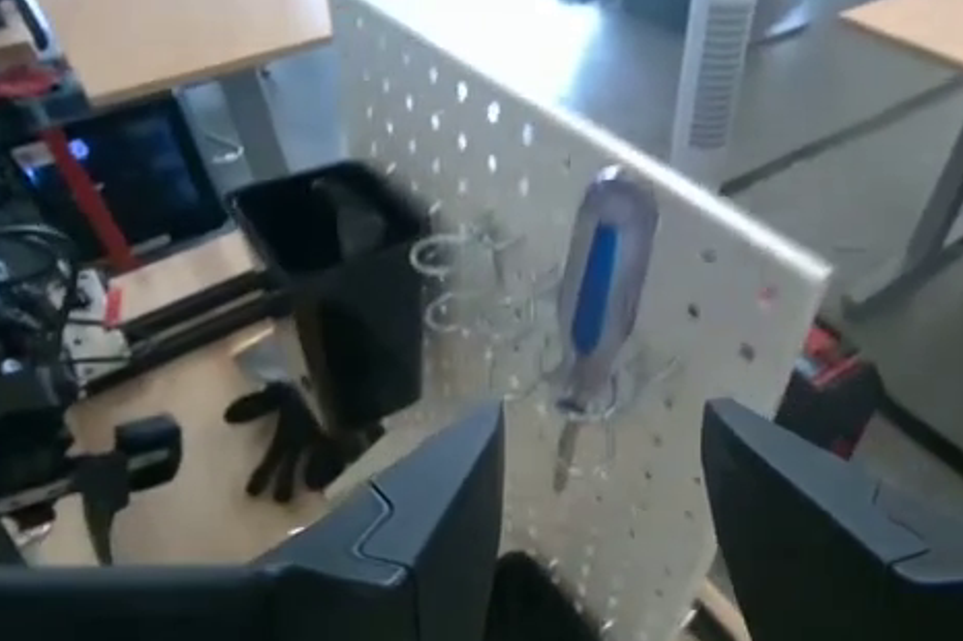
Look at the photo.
(1) How far does the TCP still need to travel forward to reach the level of the screwdriver seen at (606, 261)? Tell me briefly.
Solution: Approx. 15.0cm.
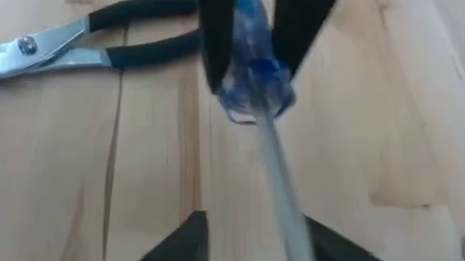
(2) How far does the TCP still need to travel forward to reach the level of the pliers seen at (37, 53)? Tell me briefly.
Solution: Approx. 11.1cm.
